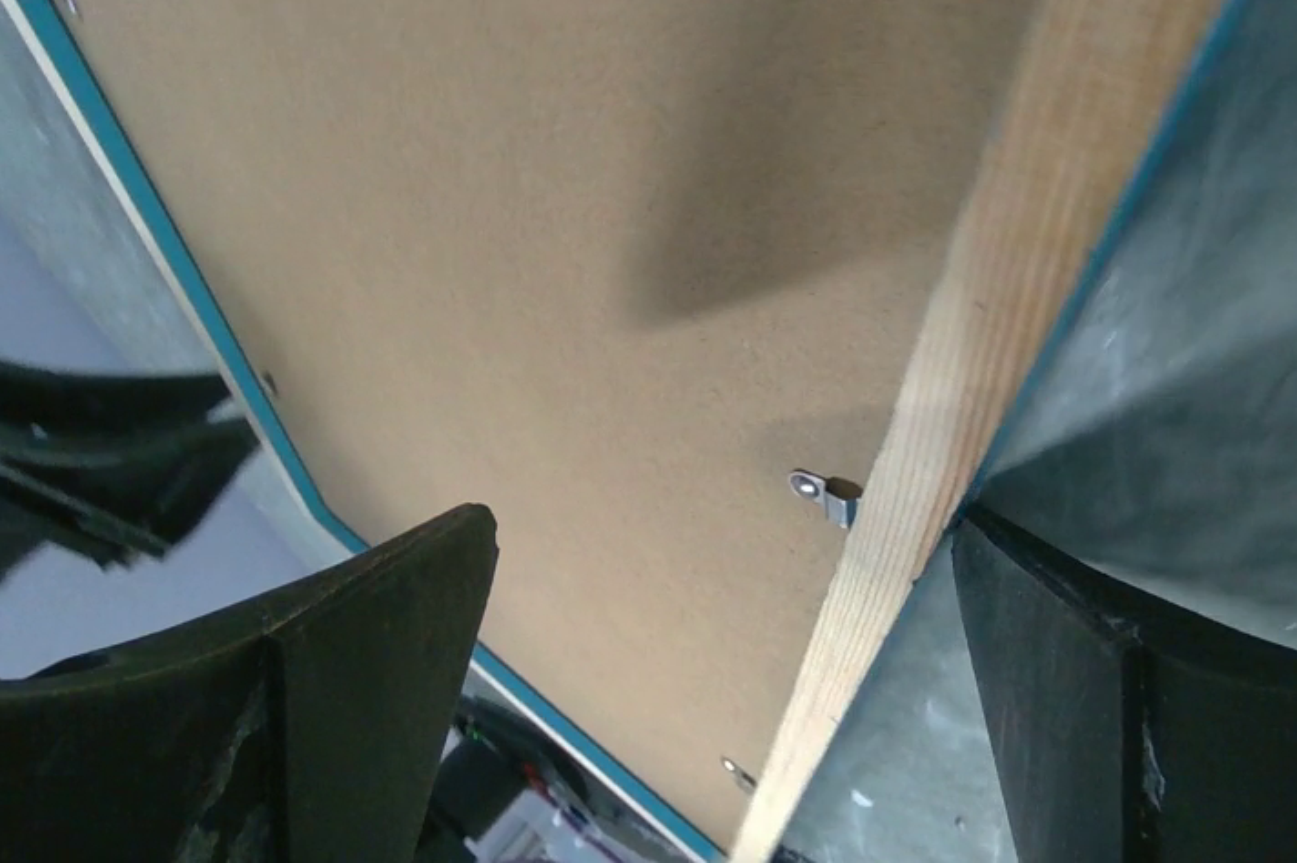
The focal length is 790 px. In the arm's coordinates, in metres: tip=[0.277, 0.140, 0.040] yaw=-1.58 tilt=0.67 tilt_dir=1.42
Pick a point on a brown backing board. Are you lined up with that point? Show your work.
Brown backing board: pixel (565, 212)
Spot straight below the gripper: (805, 442)
Error right in the image: about -0.063 m
Error up in the image: about 0.032 m
Image right, in the arm's axes = (cos(yaw), sin(yaw)) = (cos(-1.58), sin(-1.58)) = (-0.009, -1.000)
Image up, in the arm's axes = (-sin(yaw), cos(yaw)) = (1.000, -0.009)
Move = error right * image right + error up * image up = -0.063 * (-0.009, -1.000) + 0.032 * (1.000, -0.009) = (0.033, 0.063) m
New position = tip + move = (0.277, 0.140) + (0.033, 0.063) = (0.310, 0.203) m
Distance to move = sqrt(0.033^2 + 0.063^2) = 0.071 m
Lined up (within 0.02 m)? 0.071 >= 0.02, so no
